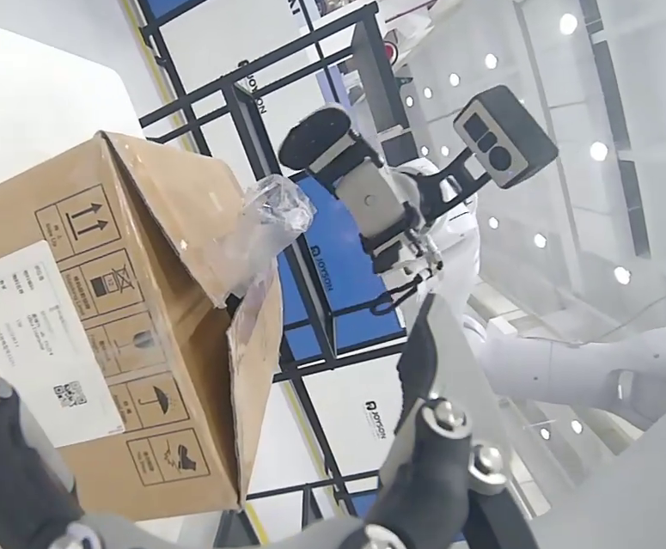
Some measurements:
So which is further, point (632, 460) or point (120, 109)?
Probably point (120, 109).
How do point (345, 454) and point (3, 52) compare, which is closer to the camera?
Point (3, 52), by the look of it.
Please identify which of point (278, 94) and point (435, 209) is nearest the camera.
Point (435, 209).
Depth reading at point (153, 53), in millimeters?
Roughly 2714 millimetres from the viewpoint.
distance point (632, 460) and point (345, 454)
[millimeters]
Close to 3290 millimetres.
